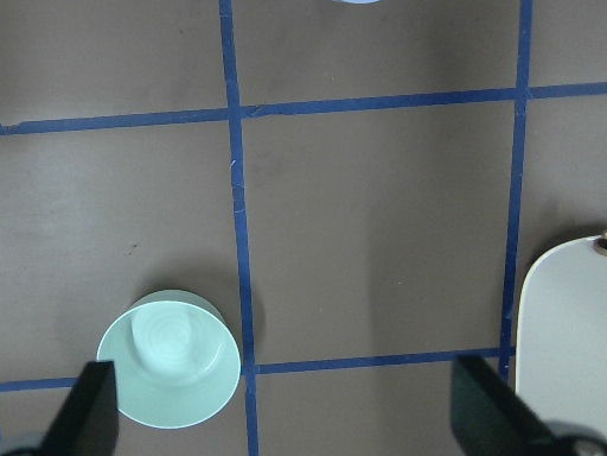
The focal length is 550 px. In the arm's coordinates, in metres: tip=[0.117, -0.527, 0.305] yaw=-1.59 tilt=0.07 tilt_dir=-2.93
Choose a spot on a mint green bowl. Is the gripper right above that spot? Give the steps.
Mint green bowl: at (172, 349)
Going straight down, the gripper lands at: (248, 175)
Error right in the image ≈ -0.071 m
Error up in the image ≈ -0.160 m
Image right, in the arm's axes = (cos(yaw), sin(yaw)) = (cos(-1.59), sin(-1.59)) = (-0.019, -1.000)
Image up, in the arm's axes = (-sin(yaw), cos(yaw)) = (1.000, -0.019)
Move = error right × image right + error up × image up = -0.071 × (-0.019, -1.000) + (-0.160) × (1.000, -0.019) = (-0.159, 0.074) m
Target = tip + move = (0.117, -0.527) + (-0.159, 0.074) = (-0.042, -0.453) m
Length of the move = √((-0.159)² + 0.074²) = 0.175 m
Lined up (within 0.02 m)? 0.175 ≥ 0.02, so no
